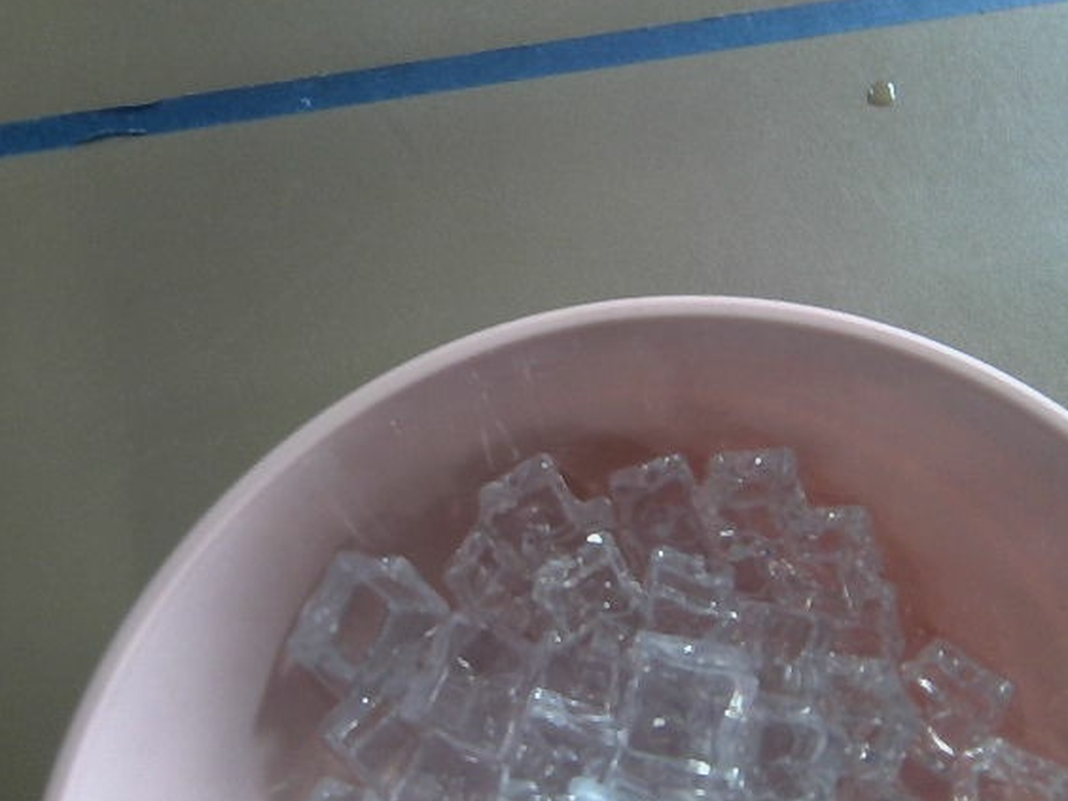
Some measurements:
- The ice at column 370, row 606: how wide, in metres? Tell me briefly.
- Looks like 0.031 m.
